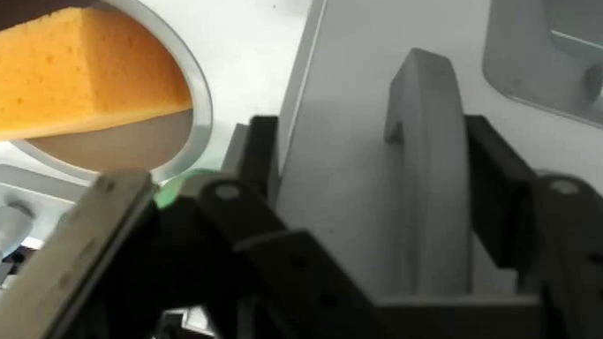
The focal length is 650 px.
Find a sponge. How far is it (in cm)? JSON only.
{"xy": [70, 73], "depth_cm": 32.4}
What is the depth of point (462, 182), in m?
0.151
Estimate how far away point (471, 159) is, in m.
0.154
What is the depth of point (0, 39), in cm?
33.7
